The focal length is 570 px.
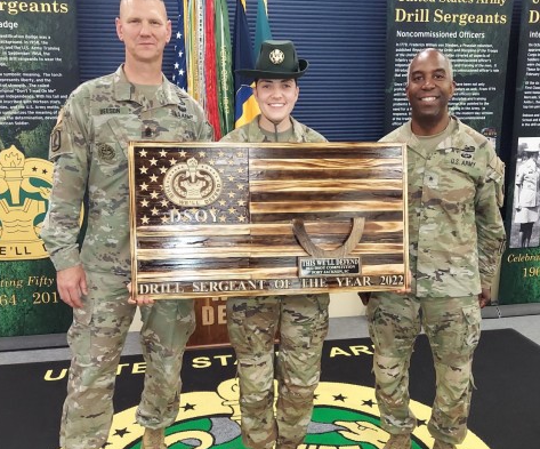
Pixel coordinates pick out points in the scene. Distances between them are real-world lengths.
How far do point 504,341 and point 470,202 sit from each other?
2.02 m

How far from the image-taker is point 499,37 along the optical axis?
13.2 feet

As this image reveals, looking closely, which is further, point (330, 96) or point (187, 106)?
point (330, 96)

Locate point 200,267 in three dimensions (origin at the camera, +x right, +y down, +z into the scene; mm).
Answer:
(-226, 141, 1835)

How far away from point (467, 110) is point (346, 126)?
854mm

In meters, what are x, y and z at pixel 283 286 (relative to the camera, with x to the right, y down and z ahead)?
(0.04, 0.20, 1.85)

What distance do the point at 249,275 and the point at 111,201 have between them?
0.54 meters

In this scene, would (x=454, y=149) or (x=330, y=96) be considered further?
(x=330, y=96)

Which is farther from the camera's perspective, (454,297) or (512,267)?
(512,267)

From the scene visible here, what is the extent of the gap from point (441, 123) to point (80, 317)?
1.47m

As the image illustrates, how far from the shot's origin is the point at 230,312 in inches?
79.1

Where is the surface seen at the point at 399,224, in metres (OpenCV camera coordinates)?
(0.44, 0.00, 1.93)

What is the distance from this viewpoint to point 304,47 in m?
4.06

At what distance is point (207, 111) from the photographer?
3538 mm

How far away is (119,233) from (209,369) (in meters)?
1.56

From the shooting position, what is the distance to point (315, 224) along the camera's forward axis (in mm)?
1900

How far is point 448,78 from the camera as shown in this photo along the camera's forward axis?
2.00m

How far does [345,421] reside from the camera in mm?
2678

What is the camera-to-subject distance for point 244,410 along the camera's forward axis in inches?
81.5

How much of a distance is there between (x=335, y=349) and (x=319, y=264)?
187 centimetres

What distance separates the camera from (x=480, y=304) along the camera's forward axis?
2175 millimetres
